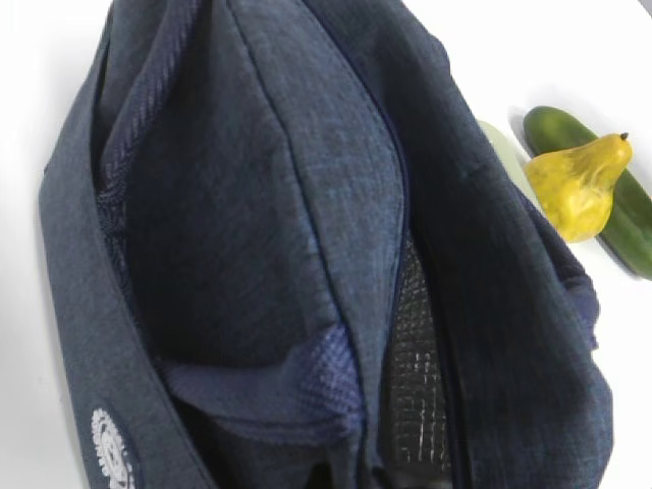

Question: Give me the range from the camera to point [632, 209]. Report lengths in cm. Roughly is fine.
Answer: 42 centimeters

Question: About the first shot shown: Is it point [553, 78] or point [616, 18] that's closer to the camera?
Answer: point [553, 78]

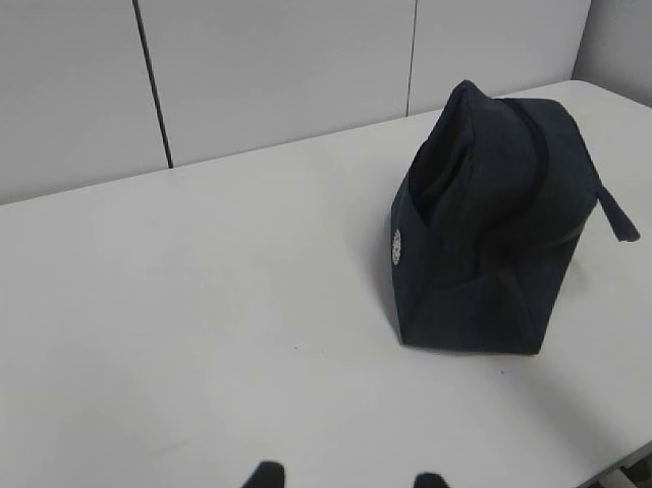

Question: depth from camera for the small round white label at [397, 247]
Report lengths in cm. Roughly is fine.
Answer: 46 centimeters

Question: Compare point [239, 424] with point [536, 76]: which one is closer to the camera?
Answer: point [239, 424]

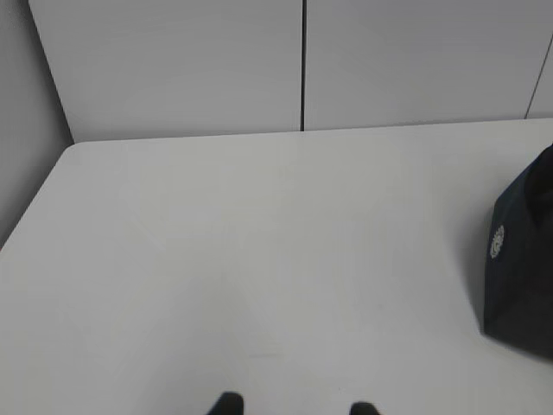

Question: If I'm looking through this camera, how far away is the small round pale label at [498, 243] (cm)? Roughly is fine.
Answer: 43 centimeters

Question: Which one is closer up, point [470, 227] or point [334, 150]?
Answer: point [470, 227]

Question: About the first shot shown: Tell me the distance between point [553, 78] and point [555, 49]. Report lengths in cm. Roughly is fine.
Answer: 5 centimeters

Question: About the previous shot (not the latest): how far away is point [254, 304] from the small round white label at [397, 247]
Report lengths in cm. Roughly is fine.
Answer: 15 centimeters

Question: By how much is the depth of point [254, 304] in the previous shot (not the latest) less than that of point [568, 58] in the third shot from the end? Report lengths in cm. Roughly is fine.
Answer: 8 centimeters

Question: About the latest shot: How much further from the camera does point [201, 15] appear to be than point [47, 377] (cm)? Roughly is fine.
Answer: 19 centimeters

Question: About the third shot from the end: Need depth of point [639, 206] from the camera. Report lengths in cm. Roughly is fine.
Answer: 42 centimeters

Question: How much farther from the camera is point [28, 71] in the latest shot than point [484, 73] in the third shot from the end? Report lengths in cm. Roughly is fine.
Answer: 9 centimeters

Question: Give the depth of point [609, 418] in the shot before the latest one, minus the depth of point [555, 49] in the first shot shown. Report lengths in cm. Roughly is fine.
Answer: -17 centimeters

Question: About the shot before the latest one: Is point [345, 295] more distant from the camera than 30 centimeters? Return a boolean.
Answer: true

